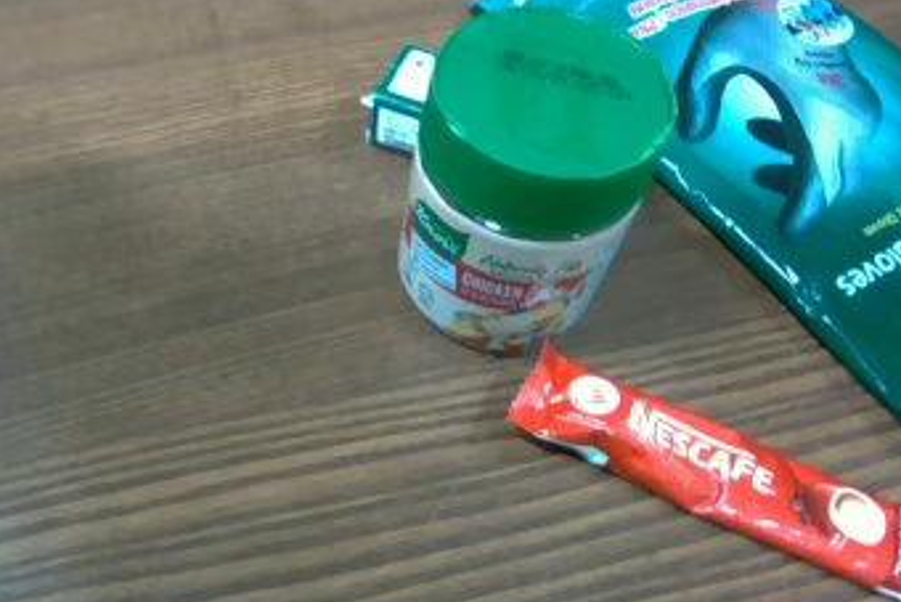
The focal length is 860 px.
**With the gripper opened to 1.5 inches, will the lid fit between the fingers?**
No

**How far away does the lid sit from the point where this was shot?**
Approximately 9 inches

